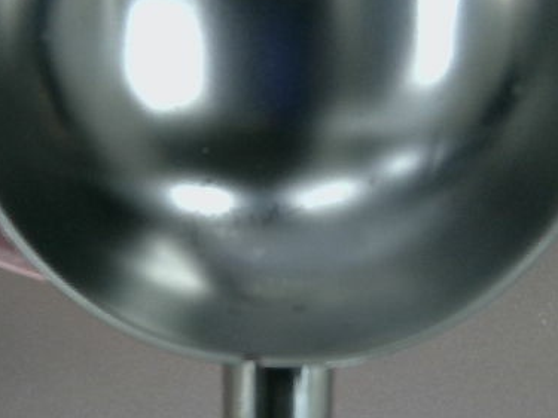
> what depth is the surface at (x=347, y=63) at
~11.0 centimetres.
> What's the straight distance from the surface at (x=43, y=356) over to the surface at (x=225, y=148)?
~14.2 centimetres.
> Compare the surface at (x=430, y=98) with the surface at (x=43, y=356): which one is closer to the camera?
The surface at (x=430, y=98).
> Can you tell how far the surface at (x=119, y=73) is from the camera?
~10.7 centimetres.
> For my depth test, please say which of the surface at (x=162, y=390) and the surface at (x=17, y=133) is the farther object.
The surface at (x=162, y=390).
> how far between the surface at (x=430, y=98) and the surface at (x=119, y=73)
~4.9 centimetres.
> How much distance separates the camera from the surface at (x=225, y=148)?
~10.9 centimetres.
